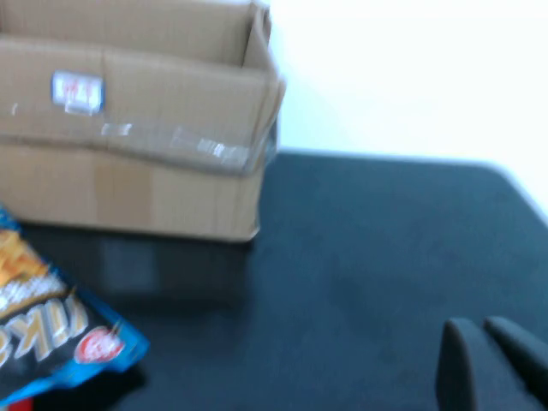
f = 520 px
### Report the point-to-point distance between the point at (350, 15) and the point at (543, 235).
Options: 70.6 cm | 34.8 cm
34.8 cm

### camera to the point at (71, 125) distance pls
Options: 89.1 cm | 42.4 cm | 9.6 cm | 20.2 cm
42.4 cm

### At what distance from the camera does the point at (350, 15) appear?
Options: 61.4 cm | 136.5 cm | 91.6 cm
61.4 cm

### At what distance from the camera does the point at (155, 108) appear?
Options: 41.3 cm | 77.5 cm | 22.0 cm
41.3 cm

### Which of these is closer to the viewer: the point at (461, 275) or the point at (543, 235)?
Options: the point at (461, 275) | the point at (543, 235)
the point at (461, 275)

